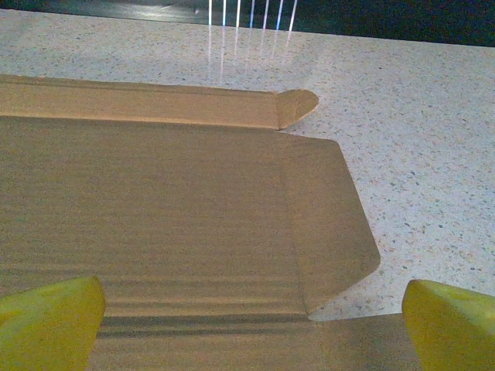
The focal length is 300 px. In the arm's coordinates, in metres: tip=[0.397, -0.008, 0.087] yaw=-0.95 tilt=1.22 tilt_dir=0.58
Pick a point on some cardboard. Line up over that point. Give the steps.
Cardboard: at (219, 226)
Going straight down, the gripper lands at: (233, 357)
Gap right in the picture ≈ -0.013 m
Gap up in the picture ≈ 0.077 m
Picture right, in the arm's axes = (cos(yaw), sin(yaw)) = (cos(-0.95), sin(-0.95)) = (0.582, -0.813)
Picture up, in the arm's axes = (-sin(yaw), cos(yaw)) = (0.813, 0.582)
Move = gap right * picture right + gap up * picture up = -0.013 * (0.582, -0.813) + 0.077 * (0.813, 0.582) = (0.055, 0.055) m
Goal = tip + move = (0.397, -0.008) + (0.055, 0.055) = (0.452, 0.047) m
Length of the move = sqrt(0.055^2 + 0.055^2) = 0.078 m
Lined up already (within 0.02 m)? 0.078 >= 0.02, so no
